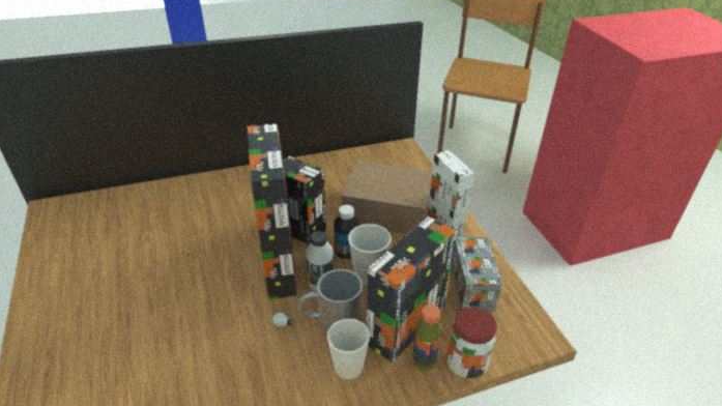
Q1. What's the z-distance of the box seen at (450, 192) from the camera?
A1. The depth is 1116 mm.

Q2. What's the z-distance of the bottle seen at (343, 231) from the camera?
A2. The depth is 1111 mm.

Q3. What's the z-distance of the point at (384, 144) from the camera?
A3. The depth is 1521 mm.

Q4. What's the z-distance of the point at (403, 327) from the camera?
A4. The depth is 920 mm.

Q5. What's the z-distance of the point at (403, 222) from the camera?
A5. The depth is 1202 mm.

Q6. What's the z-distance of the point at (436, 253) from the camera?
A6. The depth is 897 mm.

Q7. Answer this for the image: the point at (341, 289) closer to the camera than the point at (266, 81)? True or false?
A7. true

